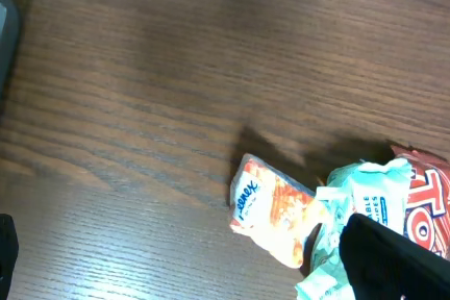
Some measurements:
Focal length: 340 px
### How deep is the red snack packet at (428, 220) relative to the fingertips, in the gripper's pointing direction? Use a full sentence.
Moving straight along its axis, the tool tip reaches the level of the red snack packet at (428, 220) after 11.1 cm.

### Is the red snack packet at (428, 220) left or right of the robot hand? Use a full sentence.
From the hand's current position, the red snack packet at (428, 220) is to the right.

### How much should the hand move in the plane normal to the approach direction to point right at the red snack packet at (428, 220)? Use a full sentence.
The alignment correction needed for the red snack packet at (428, 220) in the gripper frame is 18.0 cm to the right and 10.2 cm down.

